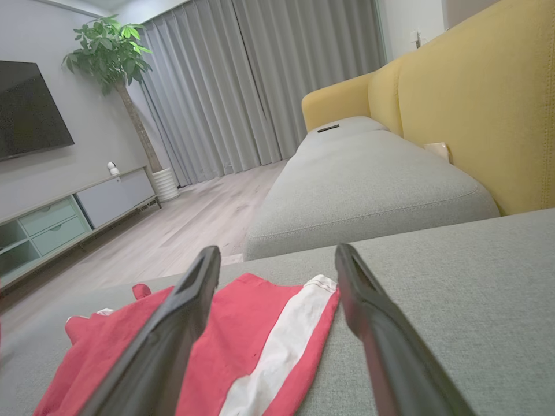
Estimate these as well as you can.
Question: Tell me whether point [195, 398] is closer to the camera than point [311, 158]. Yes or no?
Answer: yes

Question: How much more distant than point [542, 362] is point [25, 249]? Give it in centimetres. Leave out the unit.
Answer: 162.6

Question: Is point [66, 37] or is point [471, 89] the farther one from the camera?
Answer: point [66, 37]

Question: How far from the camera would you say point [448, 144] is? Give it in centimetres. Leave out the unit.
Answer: 84.0

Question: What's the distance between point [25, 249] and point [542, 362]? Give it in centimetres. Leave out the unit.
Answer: 246.2

